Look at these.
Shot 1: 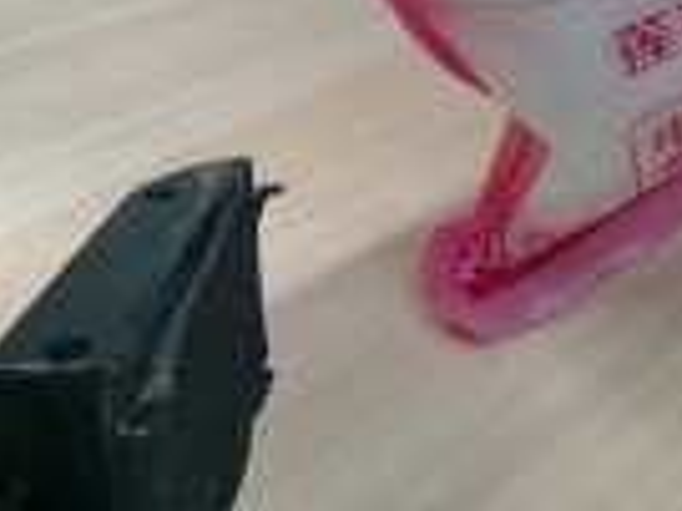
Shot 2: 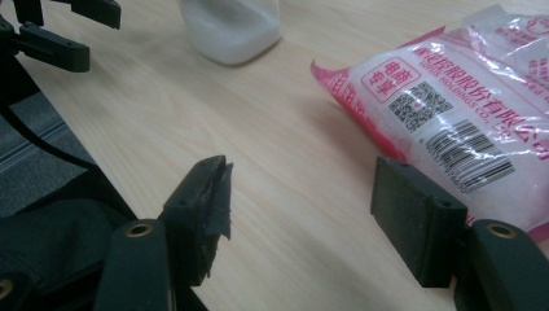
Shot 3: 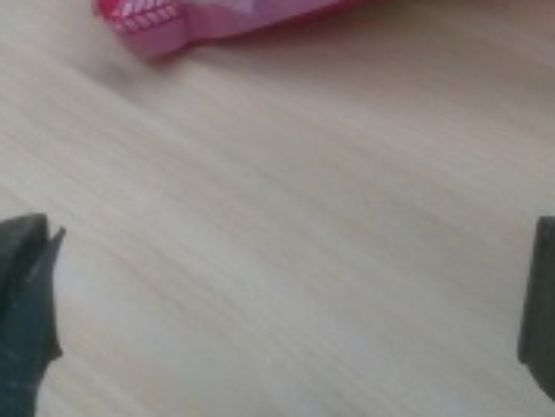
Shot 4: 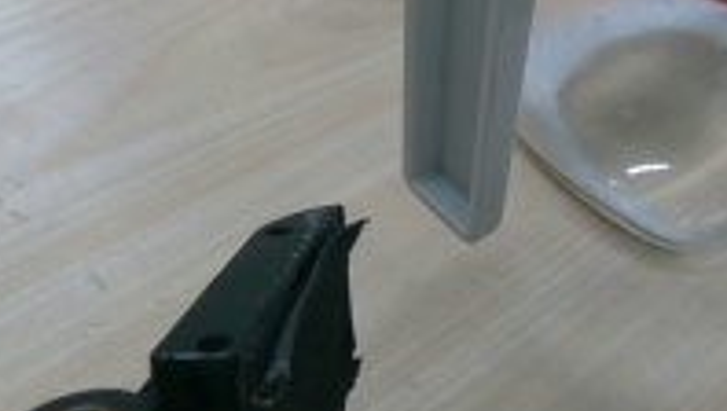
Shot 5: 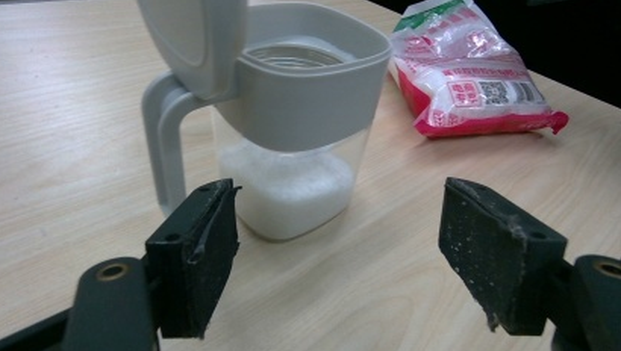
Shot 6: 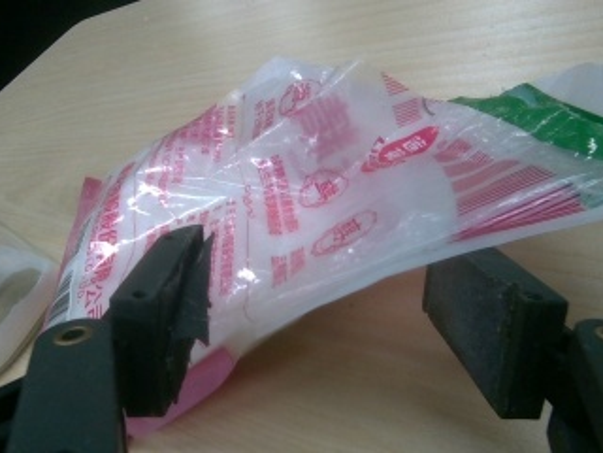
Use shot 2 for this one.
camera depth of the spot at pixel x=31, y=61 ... 0.297 m
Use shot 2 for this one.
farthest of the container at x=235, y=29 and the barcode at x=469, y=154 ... the container
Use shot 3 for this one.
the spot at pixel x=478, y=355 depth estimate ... 0.146 m
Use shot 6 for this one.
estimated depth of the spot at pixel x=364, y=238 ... 0.113 m
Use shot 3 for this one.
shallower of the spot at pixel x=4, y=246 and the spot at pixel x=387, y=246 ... the spot at pixel x=4, y=246
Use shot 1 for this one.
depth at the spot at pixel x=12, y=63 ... 0.219 m
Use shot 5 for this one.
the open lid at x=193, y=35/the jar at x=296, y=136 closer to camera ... the open lid
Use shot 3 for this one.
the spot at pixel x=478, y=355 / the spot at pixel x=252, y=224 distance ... 0.057 m
